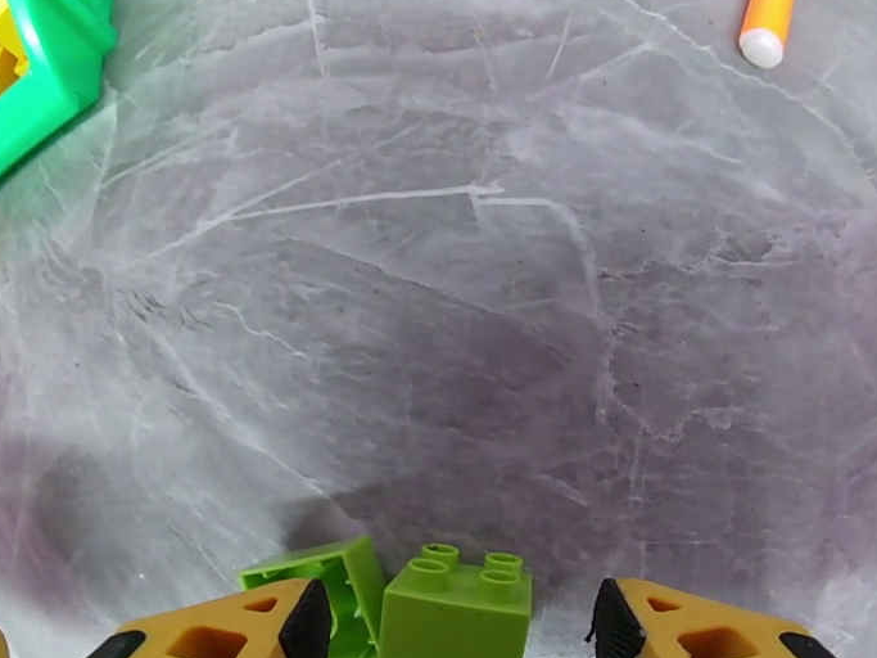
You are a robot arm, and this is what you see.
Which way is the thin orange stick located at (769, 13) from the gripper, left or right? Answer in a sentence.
To reach the thin orange stick located at (769, 13), the hand has to go right.
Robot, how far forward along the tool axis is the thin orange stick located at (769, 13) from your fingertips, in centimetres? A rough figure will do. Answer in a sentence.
The axial distance from the jaws to the thin orange stick located at (769, 13) is 10 cm.
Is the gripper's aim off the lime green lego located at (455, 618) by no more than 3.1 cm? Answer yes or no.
Yes.
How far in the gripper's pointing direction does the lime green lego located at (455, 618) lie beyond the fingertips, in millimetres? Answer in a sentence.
The forward distance from the fingertips along the gripper's pointing direction to the lime green lego located at (455, 618) is 6 mm.
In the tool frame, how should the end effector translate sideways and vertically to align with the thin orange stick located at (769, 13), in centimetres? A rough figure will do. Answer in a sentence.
Aligning the claw with the thin orange stick located at (769, 13) in the end effector's frame takes 10 cm right and 12 cm up.
